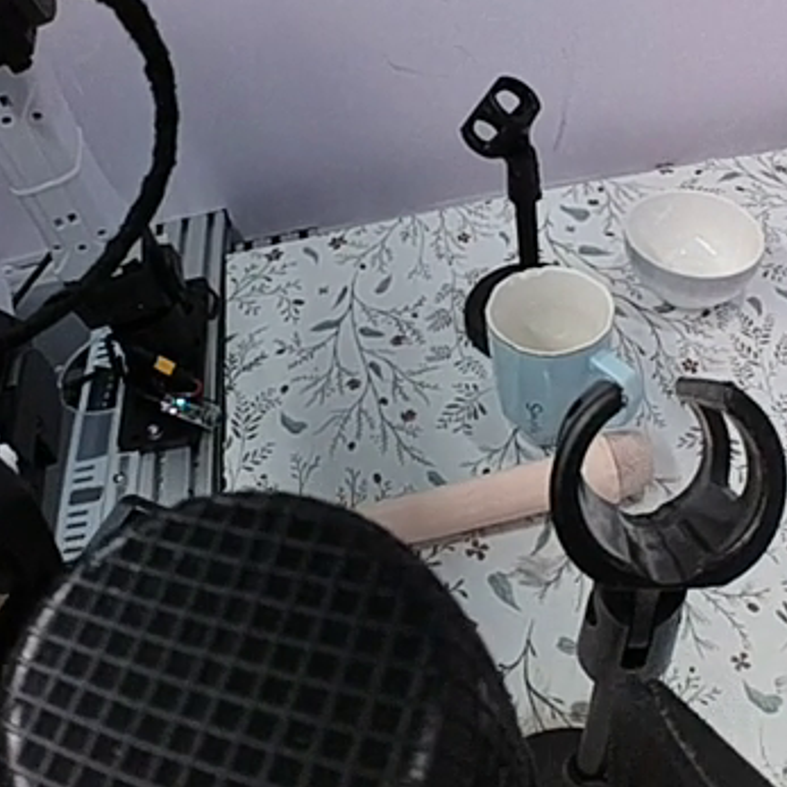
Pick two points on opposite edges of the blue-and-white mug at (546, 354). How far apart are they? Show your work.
Actual size ≈ 7.7 cm
Edges: (495, 369), (611, 337)
Size in the image = √((611 - 495)² + (369 - 337)²) = 120 px
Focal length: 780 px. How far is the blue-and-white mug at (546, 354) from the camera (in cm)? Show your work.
Distance from the camera = focal length · actual size / size in the image = 780 · 7.7 / 120 = 50.0 cm
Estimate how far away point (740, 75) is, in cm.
77.1
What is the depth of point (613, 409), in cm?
12.3
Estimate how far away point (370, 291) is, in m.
0.694
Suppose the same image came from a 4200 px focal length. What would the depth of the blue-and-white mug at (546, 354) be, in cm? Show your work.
Distance from the camera = focal length · actual size / size in the image = 4200 · 7.7 / 120 = 269.5 cm
